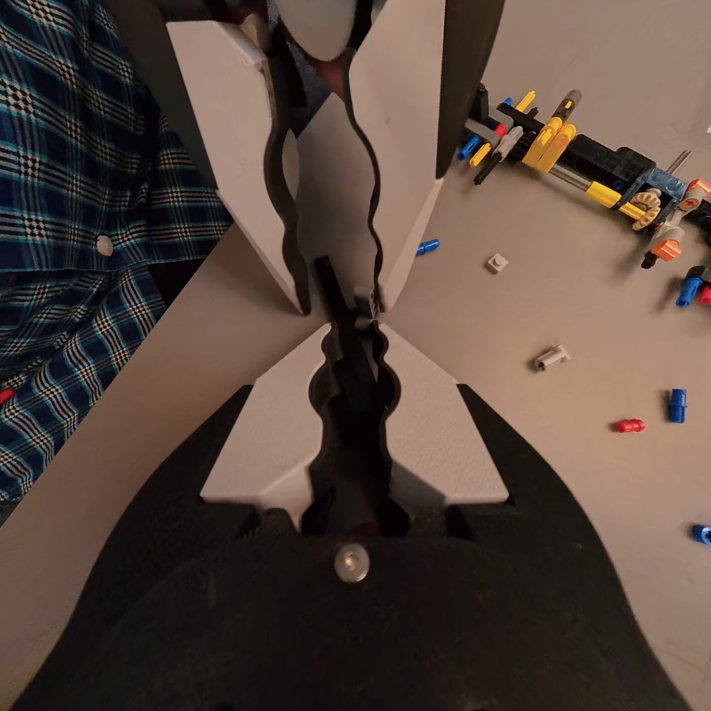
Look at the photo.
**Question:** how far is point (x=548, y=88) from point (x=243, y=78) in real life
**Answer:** 8.3 in.

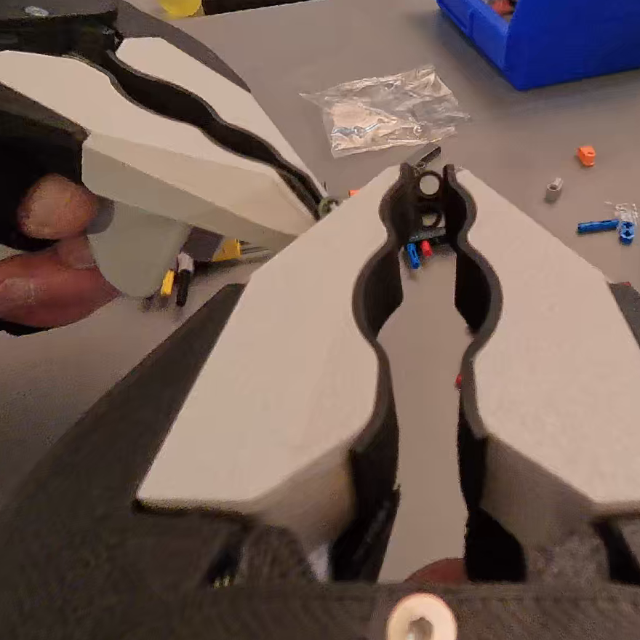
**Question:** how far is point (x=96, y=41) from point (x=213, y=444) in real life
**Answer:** 6.3 in.

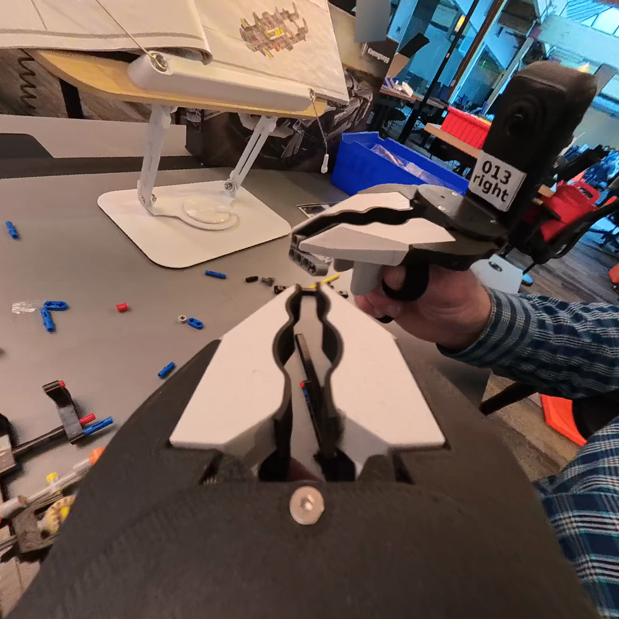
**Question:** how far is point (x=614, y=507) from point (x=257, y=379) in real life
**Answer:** 8.7 in.

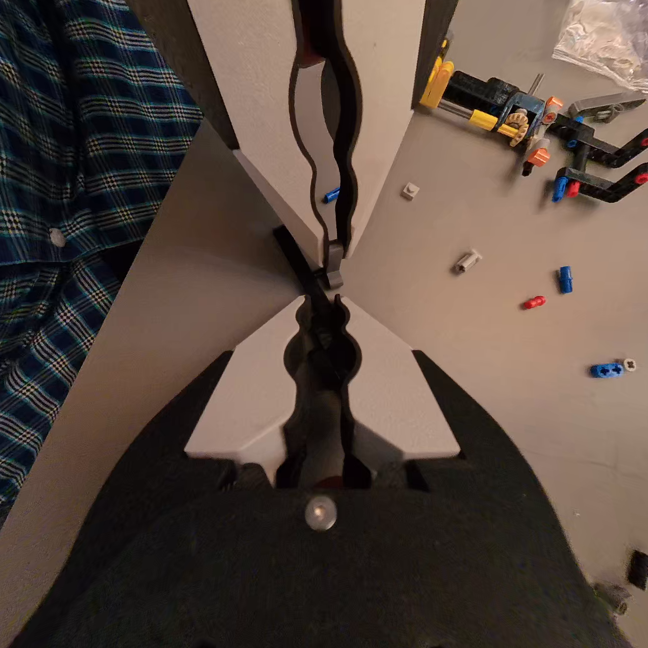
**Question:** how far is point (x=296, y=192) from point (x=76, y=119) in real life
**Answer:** 6.5 in.

